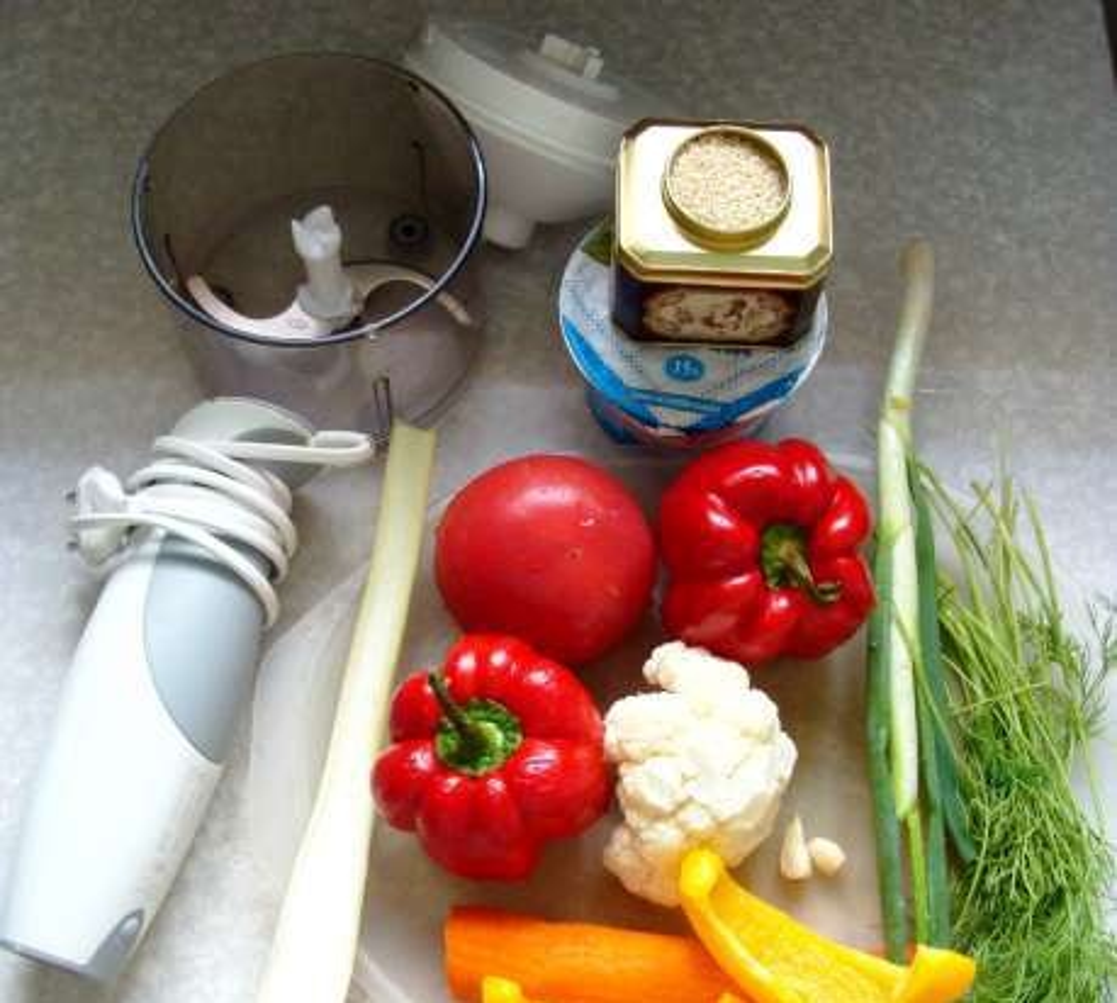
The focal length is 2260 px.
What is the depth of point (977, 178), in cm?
91.4
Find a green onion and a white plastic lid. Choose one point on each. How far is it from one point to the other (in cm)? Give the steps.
Green onion: pixel (904, 524), depth ≈ 81.9 cm
White plastic lid: pixel (531, 88), depth ≈ 83.5 cm
Gap in the image plane ≈ 21.0 cm
Depth gap = 83.5 - 81.9 = 1.6 cm
Distance = √(gap in the image plane² + depth gap²) = √(21.0² + 1.6²) = 21.1 cm
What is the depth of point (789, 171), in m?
0.751
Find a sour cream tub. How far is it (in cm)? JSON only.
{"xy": [670, 371], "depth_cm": 79.7}
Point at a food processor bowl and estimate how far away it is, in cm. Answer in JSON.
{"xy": [375, 210], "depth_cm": 90.5}
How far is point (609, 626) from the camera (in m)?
0.802
